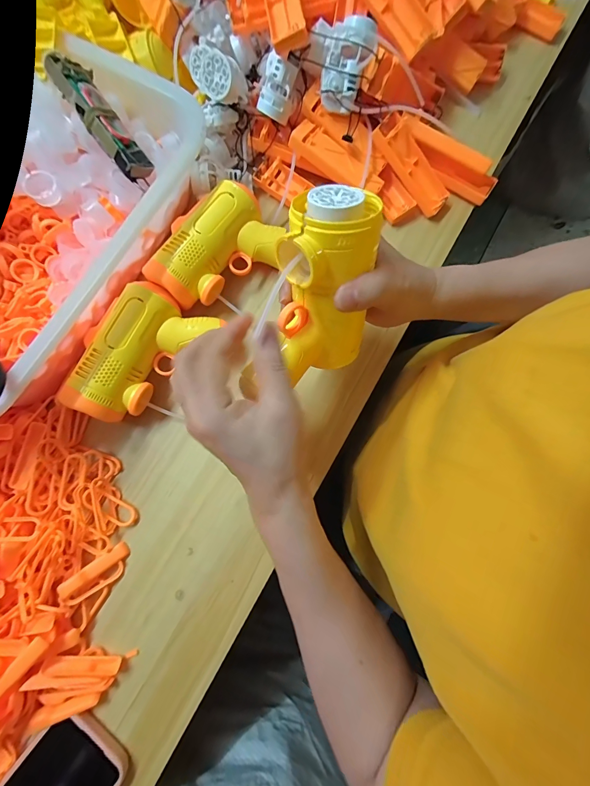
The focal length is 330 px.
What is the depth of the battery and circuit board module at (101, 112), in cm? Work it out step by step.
Opposite edges: (54, 51), (145, 180)
True size ≈ 14.8 cm
Apparent size = √((145 - 54)² + (180 - 51)²) = 158 px
Distance from the camera = focal length · true size / apparent size = 330 · 14.8 / 158 = 30.9 cm
